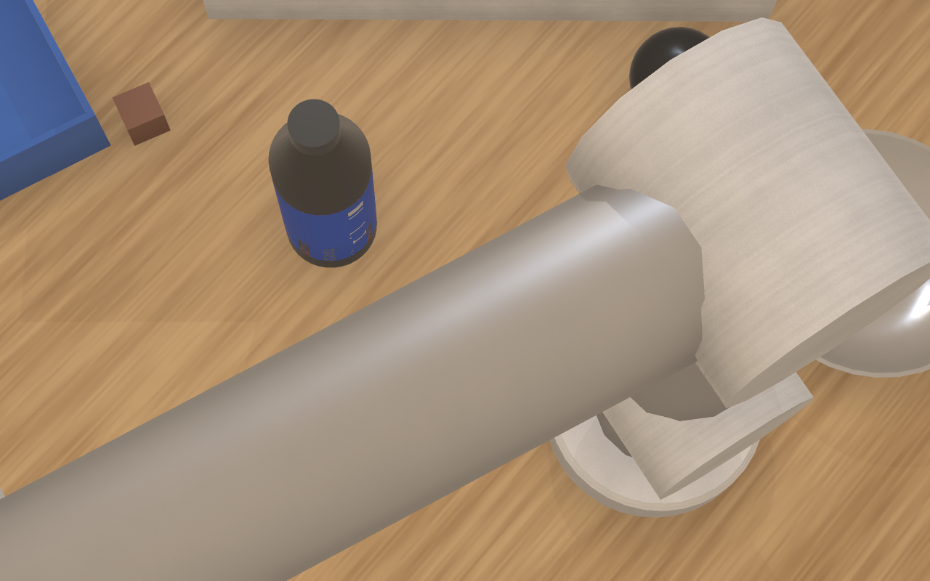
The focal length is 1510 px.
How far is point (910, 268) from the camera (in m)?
0.548
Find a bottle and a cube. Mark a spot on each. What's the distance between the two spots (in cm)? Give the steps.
Bottle: pixel (324, 184), depth ≈ 89.5 cm
Cube: pixel (141, 113), depth ≈ 102.2 cm
Difference across the image ≈ 14.7 cm
Depth difference = 102.2 - 89.5 = 12.7 cm
Straight-line distance = sqrt(difference across the image^2 + depth difference^2) = sqrt(14.7^2 + 12.7^2) = 19.4 cm
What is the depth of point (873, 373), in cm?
96.4
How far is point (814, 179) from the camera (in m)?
0.554
